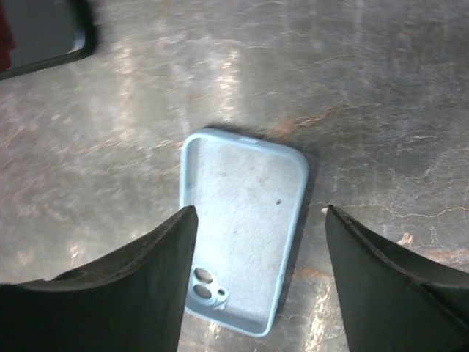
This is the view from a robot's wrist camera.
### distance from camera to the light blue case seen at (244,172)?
19.4 cm

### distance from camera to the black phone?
19.7 cm

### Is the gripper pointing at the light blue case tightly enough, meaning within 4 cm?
yes

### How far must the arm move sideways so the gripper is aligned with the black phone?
15.2 cm to the left

